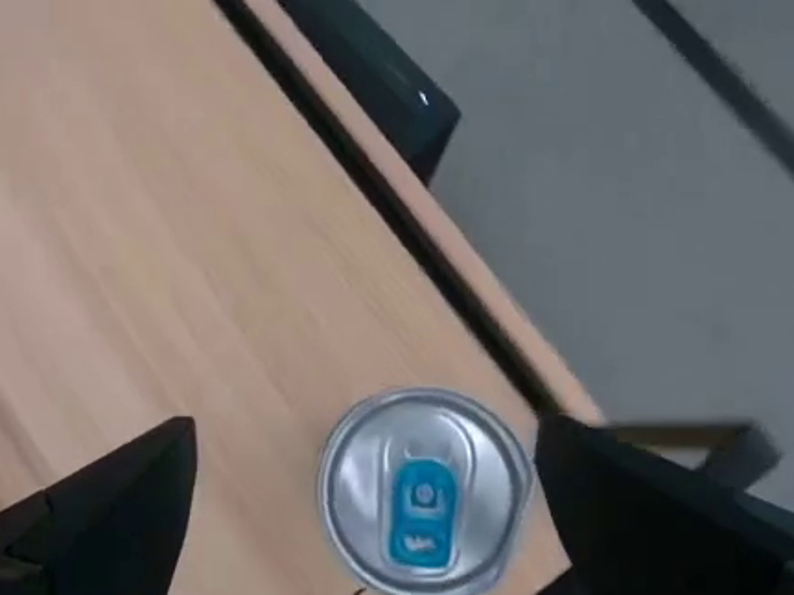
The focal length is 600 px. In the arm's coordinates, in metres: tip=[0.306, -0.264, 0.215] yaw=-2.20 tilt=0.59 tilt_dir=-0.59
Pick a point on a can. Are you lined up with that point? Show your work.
Can: at (426, 478)
Going straight down, the gripper lands at: (361, 445)
Offset right in the picture ~ 0.016 m
Offset up in the picture ~ -0.008 m
Picture right, in the arm's axes = (cos(yaw), sin(yaw)) = (cos(-2.20), sin(-2.20)) = (-0.589, -0.808)
Picture up, in the arm's axes = (-sin(yaw), cos(yaw)) = (0.808, -0.589)
Move = offset right * picture right + offset up * picture up = 0.016 * (-0.589, -0.808) + (-0.008) * (0.808, -0.589) = (-0.016, -0.008) m
New position = tip + move = (0.306, -0.264) + (-0.016, -0.008) = (0.290, -0.272) m
Distance to move = sqrt((-0.016)**2 + (-0.008)**2) = 0.018 m
Lined up (within 0.02 m)? 0.018 < 0.02, so yes
